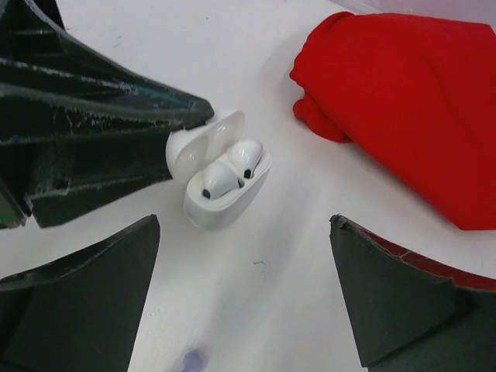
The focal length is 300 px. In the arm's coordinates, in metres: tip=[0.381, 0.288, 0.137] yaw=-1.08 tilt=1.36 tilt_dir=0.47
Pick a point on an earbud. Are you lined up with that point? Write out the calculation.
Earbud: pixel (245, 154)
Where the gripper would land if it went straight down: (244, 221)
Gap right in the picture ~ -0.004 m
Gap up in the picture ~ 0.016 m
Picture right, in the arm's axes = (cos(yaw), sin(yaw)) = (cos(-1.08), sin(-1.08)) = (0.471, -0.882)
Picture up, in the arm's axes = (-sin(yaw), cos(yaw)) = (0.882, 0.471)
Move = gap right * picture right + gap up * picture up = -0.004 * (0.471, -0.882) + 0.016 * (0.882, 0.471) = (0.012, 0.011) m
Goal = tip + move = (0.381, 0.288) + (0.012, 0.011) = (0.393, 0.299) m
Distance to move = sqrt(0.012**2 + 0.011**2) = 0.016 m
Lined up (within 0.02 m)? 0.016 < 0.02, so yes
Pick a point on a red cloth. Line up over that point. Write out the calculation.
Red cloth: pixel (400, 85)
Where the gripper would land if it went straight down: (244, 221)
Gap right in the picture ~ 0.158 m
Gap up in the picture ~ 0.166 m
Picture right, in the arm's axes = (cos(yaw), sin(yaw)) = (cos(-1.08), sin(-1.08)) = (0.471, -0.882)
Picture up, in the arm's axes = (-sin(yaw), cos(yaw)) = (0.882, 0.471)
Move = gap right * picture right + gap up * picture up = 0.158 * (0.471, -0.882) + 0.166 * (0.882, 0.471) = (0.221, -0.061) m
Goal = tip + move = (0.381, 0.288) + (0.221, -0.061) = (0.602, 0.227) m
Distance to move = sqrt(0.221**2 + (-0.061)**2) = 0.229 m
Lined up to begin with (within 0.02 m)? 0.229 >= 0.02, so no
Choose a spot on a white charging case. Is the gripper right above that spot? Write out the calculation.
White charging case: pixel (191, 149)
Where the gripper would land if it went straight down: (244, 221)
Gap right in the picture ~ -0.025 m
Gap up in the picture ~ 0.015 m
Picture right, in the arm's axes = (cos(yaw), sin(yaw)) = (cos(-1.08), sin(-1.08)) = (0.471, -0.882)
Picture up, in the arm's axes = (-sin(yaw), cos(yaw)) = (0.882, 0.471)
Move = gap right * picture right + gap up * picture up = -0.025 * (0.471, -0.882) + 0.015 * (0.882, 0.471) = (0.001, 0.029) m
Goal = tip + move = (0.381, 0.288) + (0.001, 0.029) = (0.382, 0.317) m
Distance to move = sqrt(0.001**2 + 0.029**2) = 0.029 m
Lined up (within 0.02 m)? 0.029 >= 0.02, so no
